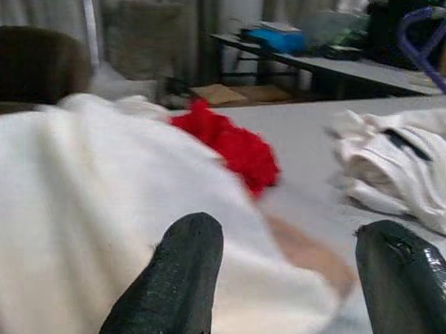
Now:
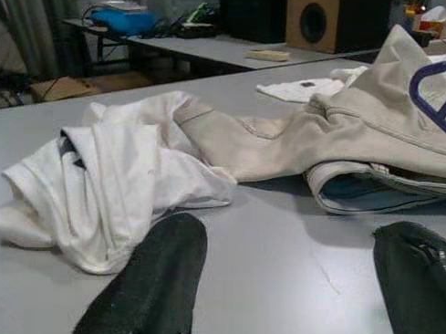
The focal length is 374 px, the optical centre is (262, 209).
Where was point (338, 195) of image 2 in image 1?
out of view
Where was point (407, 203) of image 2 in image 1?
out of view
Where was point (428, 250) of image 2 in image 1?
on the gripper
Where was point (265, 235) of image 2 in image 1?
out of view
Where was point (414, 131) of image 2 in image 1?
out of view
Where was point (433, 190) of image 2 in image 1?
out of view
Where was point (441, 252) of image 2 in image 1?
on the gripper
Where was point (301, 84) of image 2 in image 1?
out of view
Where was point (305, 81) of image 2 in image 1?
out of view
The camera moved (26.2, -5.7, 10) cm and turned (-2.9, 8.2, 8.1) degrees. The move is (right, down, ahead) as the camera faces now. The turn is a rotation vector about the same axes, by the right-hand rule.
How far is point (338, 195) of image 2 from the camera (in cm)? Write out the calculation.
In image 1: out of view, so can't triangulate
Estimated depth ≈ 34.1 cm
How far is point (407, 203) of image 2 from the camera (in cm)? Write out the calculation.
In image 1: out of view, so can't triangulate
Estimated depth ≈ 33.9 cm
